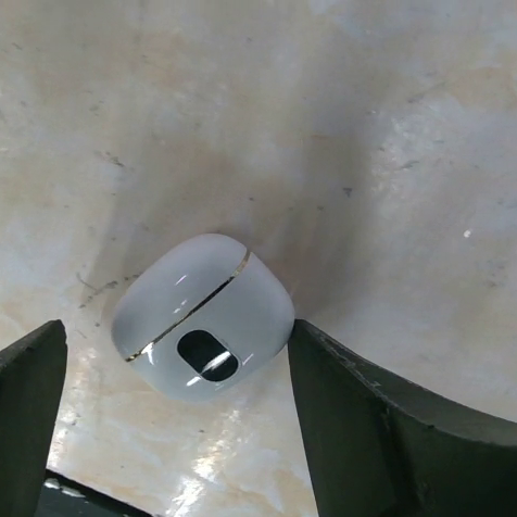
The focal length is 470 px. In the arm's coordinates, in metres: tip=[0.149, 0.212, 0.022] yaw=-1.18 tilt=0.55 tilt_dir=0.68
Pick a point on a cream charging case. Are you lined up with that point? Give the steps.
Cream charging case: at (203, 320)
Going straight down, the gripper lands at: (176, 328)
Error right in the picture ≈ 0.010 m
Error up in the picture ≈ 0.010 m
Picture right, in the arm's axes = (cos(yaw), sin(yaw)) = (cos(-1.18), sin(-1.18)) = (0.381, -0.925)
Picture up, in the arm's axes = (-sin(yaw), cos(yaw)) = (0.925, 0.381)
Move = error right · picture right + error up · picture up = 0.010 · (0.381, -0.925) + 0.010 · (0.925, 0.381) = (0.013, -0.005) m
Target = tip + move = (0.149, 0.212) + (0.013, -0.005) = (0.162, 0.207) m
Distance to move = √(0.013² + (-0.005)²) = 0.014 m
Lined up (within 0.02 m)? 0.014 < 0.02, so yes
